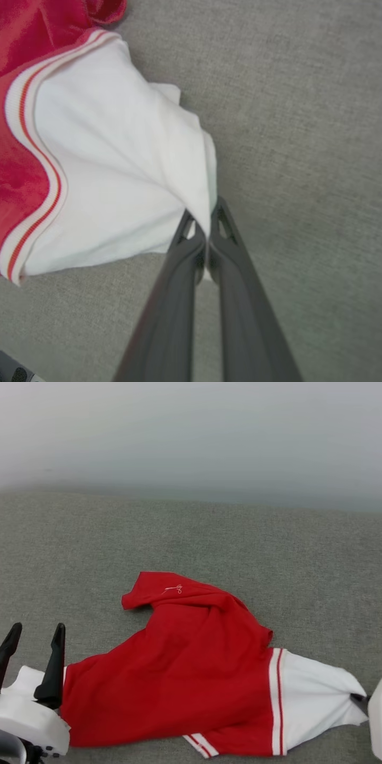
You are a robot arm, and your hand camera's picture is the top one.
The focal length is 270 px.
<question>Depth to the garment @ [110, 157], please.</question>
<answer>Roughly 112 mm from the viewpoint.</answer>
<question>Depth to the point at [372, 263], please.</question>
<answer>Roughly 116 mm from the viewpoint.</answer>
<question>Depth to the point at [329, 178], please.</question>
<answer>Roughly 122 mm from the viewpoint.</answer>
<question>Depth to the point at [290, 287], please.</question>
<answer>Roughly 124 mm from the viewpoint.</answer>
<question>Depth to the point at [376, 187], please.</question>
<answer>Roughly 118 mm from the viewpoint.</answer>
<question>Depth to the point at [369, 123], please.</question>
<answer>Roughly 120 mm from the viewpoint.</answer>
